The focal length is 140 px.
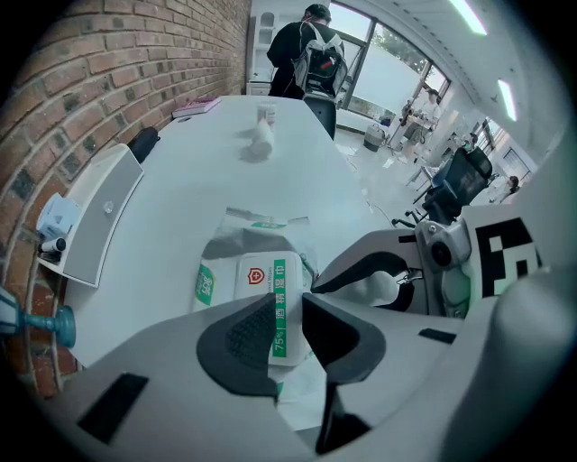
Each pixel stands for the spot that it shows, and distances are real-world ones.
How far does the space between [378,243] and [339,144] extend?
2.797m

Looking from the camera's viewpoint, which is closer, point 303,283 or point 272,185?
point 303,283

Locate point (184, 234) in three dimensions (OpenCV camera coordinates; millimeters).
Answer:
(-138, 6, 157)

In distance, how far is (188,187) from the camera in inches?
7.75

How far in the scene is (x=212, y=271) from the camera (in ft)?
0.382

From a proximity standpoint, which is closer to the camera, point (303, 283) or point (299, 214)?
point (303, 283)

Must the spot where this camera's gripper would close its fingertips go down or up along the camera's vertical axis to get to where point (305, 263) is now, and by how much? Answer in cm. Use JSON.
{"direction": "up", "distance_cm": 2.0}

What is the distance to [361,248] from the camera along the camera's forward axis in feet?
0.373

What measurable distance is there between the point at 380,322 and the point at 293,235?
0.102m

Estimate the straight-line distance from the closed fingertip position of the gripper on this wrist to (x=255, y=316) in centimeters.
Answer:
4.2

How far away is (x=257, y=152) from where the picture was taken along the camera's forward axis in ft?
0.829

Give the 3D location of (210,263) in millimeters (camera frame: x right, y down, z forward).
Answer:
(-75, 34, 120)

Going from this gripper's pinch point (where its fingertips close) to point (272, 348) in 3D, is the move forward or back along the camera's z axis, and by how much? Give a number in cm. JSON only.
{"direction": "back", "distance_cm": 2.3}

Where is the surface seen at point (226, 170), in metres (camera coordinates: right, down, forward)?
(-0.113, -0.111, 0.229)

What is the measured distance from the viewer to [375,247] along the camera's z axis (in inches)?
4.21

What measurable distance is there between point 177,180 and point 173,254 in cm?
14.6

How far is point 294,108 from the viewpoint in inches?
20.51

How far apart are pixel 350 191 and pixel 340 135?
123.70 inches

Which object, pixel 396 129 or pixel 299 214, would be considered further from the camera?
pixel 396 129

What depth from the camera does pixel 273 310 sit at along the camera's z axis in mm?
101

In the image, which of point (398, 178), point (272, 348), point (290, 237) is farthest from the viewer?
point (398, 178)

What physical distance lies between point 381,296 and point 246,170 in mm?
303

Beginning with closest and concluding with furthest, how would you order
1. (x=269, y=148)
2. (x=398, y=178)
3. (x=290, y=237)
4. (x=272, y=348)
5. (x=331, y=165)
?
1. (x=272, y=348)
2. (x=290, y=237)
3. (x=269, y=148)
4. (x=331, y=165)
5. (x=398, y=178)

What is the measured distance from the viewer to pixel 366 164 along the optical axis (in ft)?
6.745

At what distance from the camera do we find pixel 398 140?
2.540 m

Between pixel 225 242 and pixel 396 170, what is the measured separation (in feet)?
11.336

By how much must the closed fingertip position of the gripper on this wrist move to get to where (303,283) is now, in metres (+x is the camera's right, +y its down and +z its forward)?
(0.006, -0.005, 0.006)
